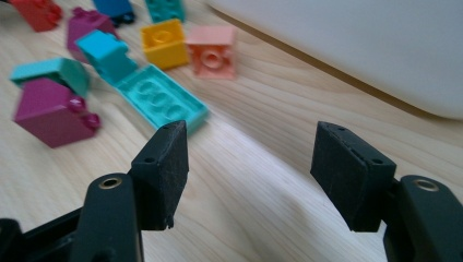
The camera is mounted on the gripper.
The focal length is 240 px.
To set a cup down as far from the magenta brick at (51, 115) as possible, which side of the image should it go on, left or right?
right

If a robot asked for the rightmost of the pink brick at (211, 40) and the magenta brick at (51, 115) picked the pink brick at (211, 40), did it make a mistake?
no

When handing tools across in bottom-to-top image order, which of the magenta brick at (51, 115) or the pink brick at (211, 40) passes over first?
the magenta brick

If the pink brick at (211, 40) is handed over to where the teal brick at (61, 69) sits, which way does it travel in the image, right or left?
left

